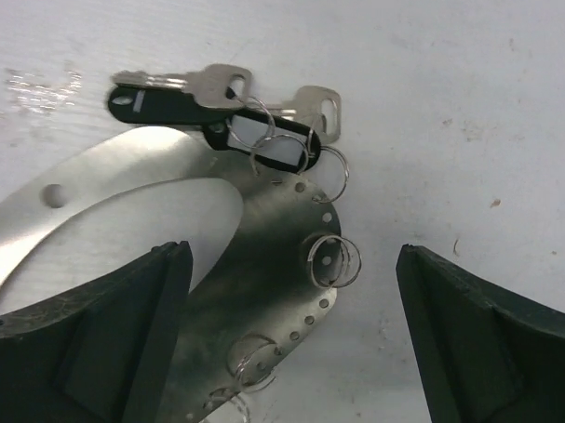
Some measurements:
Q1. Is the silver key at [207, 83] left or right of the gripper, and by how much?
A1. Left 35 mm

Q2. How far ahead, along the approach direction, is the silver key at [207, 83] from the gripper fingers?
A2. Around 60 mm

